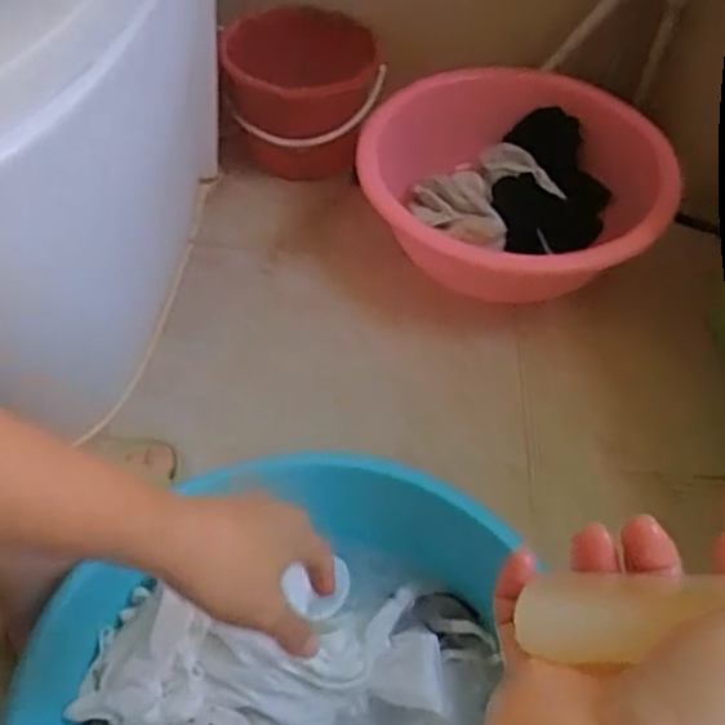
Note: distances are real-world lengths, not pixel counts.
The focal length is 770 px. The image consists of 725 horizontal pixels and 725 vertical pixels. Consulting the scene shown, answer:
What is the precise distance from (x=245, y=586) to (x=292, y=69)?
0.79 m

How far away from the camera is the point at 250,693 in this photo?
558 millimetres

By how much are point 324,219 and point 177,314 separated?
0.808ft

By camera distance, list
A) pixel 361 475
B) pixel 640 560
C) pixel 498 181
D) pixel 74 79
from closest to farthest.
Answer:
pixel 640 560
pixel 74 79
pixel 361 475
pixel 498 181

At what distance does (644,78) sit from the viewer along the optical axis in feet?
3.62

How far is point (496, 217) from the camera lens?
96.3 cm

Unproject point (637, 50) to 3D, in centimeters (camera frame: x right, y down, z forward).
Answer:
(37.9, -42.9, 105.7)

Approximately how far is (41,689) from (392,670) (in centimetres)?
26.6

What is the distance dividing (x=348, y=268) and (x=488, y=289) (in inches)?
8.19

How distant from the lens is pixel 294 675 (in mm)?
556

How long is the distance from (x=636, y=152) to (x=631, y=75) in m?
0.17

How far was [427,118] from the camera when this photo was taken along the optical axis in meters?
1.02

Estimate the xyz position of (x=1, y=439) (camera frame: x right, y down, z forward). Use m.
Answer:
(-0.135, 0.029, 0.289)

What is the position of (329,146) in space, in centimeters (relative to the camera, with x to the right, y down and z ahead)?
(-4.4, -28.8, 102.5)

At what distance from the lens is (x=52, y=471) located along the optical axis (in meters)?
0.30

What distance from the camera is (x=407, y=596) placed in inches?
25.74

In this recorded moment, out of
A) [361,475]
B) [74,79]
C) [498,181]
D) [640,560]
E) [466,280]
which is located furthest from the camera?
[498,181]

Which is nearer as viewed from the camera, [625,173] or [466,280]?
[466,280]

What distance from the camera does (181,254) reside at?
0.95m

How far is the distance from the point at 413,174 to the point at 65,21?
1.973 ft

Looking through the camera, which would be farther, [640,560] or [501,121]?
[501,121]

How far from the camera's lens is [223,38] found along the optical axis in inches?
39.26

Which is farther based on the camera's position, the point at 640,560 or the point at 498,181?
the point at 498,181
